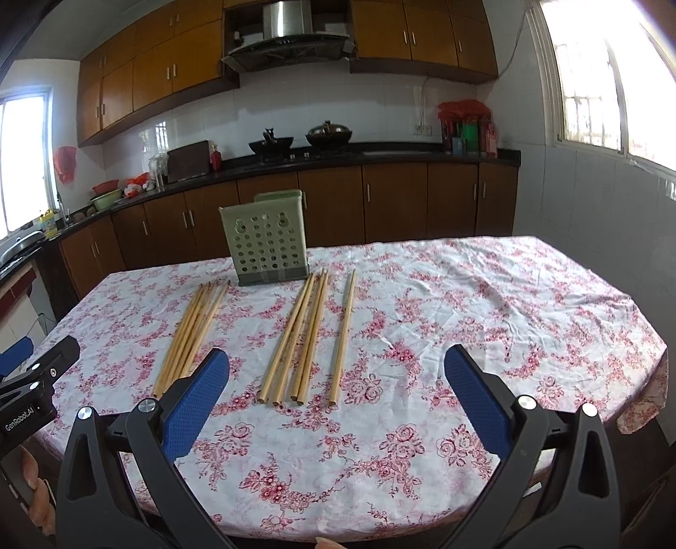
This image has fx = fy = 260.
### Depth reading at the spot at (270, 132)? Reply in plain English.
About 1.40 meters.

### How far does the spot at (254, 319) sit from the spot at (538, 211)? Reply in plain English.
roughly 1.81 meters

### How far back from the lens is the spot at (538, 211)? Reply in plain English.
The depth is 1.32 meters.

### Checking: how far is the spot at (254, 319) from my camera right now? Reply in plain English.
About 0.35 meters.

### Of the spot at (322, 179) and the spot at (499, 243), which lies nearer to the camera? Reply in plain English.
The spot at (499, 243) sits closer.

